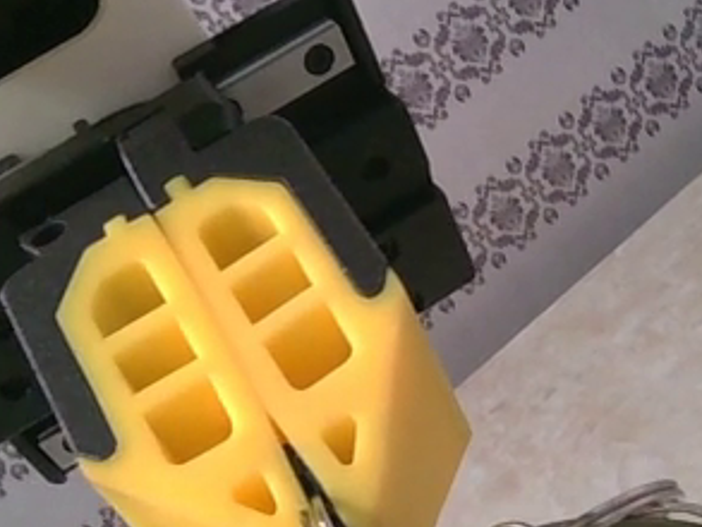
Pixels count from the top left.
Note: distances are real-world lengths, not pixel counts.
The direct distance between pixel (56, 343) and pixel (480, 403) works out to 61 centimeters.
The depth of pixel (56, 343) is 14 centimeters.
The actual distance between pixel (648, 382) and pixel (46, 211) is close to 51 centimeters.
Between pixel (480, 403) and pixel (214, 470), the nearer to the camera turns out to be pixel (214, 470).
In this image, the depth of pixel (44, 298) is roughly 15 centimeters.
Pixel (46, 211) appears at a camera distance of 16 centimeters.
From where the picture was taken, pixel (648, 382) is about 61 centimeters away.
